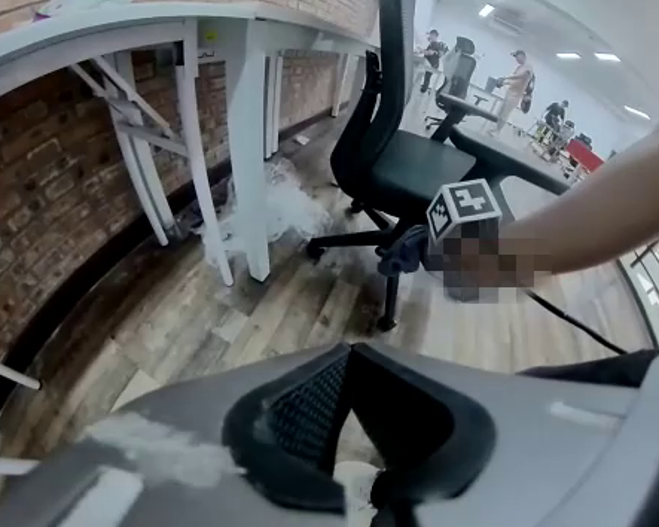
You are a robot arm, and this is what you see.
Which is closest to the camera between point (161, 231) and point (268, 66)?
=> point (161, 231)
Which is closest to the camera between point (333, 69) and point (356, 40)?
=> point (356, 40)
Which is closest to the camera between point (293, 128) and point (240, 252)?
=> point (240, 252)
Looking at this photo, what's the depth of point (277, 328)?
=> approximately 708mm
